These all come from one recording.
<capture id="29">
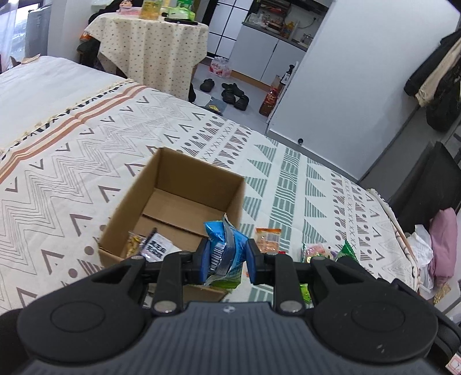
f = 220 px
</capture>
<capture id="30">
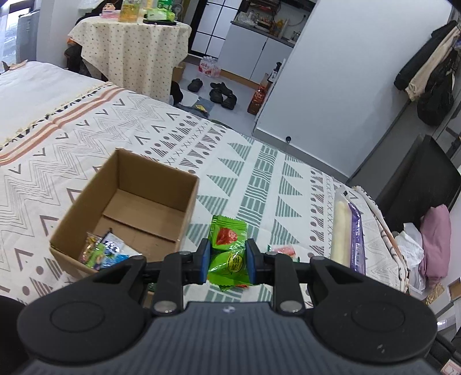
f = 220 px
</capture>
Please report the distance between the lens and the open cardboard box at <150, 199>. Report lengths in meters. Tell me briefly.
The open cardboard box at <150, 199> sits about 0.375 m away.
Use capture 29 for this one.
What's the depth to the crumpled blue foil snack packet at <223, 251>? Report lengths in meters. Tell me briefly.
0.132 m from the camera.
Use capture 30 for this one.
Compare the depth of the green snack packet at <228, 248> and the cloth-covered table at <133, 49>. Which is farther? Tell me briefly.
That would be the cloth-covered table.
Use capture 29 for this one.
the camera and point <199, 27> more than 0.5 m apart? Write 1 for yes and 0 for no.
1
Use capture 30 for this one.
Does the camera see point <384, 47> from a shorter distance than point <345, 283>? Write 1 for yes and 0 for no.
0
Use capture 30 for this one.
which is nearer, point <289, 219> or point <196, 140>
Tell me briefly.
I'd say point <289, 219>.
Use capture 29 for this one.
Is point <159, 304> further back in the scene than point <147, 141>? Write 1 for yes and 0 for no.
0
